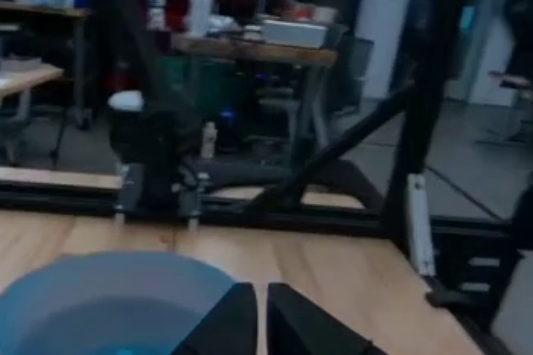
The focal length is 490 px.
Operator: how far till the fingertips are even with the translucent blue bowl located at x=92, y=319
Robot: The translucent blue bowl located at x=92, y=319: 24.5 cm.
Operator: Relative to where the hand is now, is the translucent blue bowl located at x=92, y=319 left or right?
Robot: Looks like left.
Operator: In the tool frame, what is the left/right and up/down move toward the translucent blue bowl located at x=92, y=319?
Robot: You'd move 11.5 cm left and 14.8 cm down.
